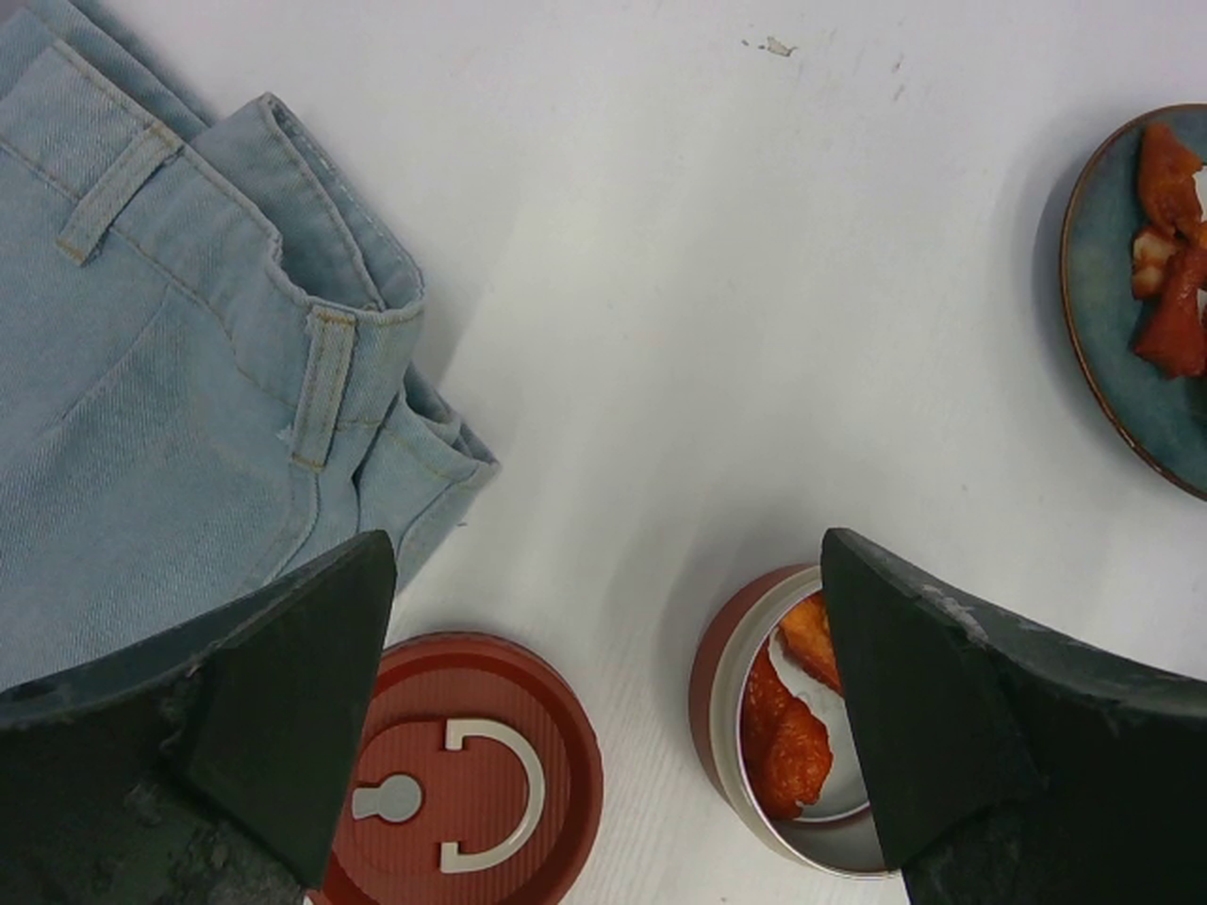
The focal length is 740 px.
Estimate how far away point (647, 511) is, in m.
0.314
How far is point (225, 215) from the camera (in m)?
0.255
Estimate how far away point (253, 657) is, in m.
0.091
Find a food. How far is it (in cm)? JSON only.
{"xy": [1166, 264], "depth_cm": 36.4}
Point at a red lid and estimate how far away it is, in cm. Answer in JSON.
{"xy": [476, 796], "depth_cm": 27.0}
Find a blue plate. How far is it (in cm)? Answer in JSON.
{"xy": [1158, 413], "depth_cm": 36.4}
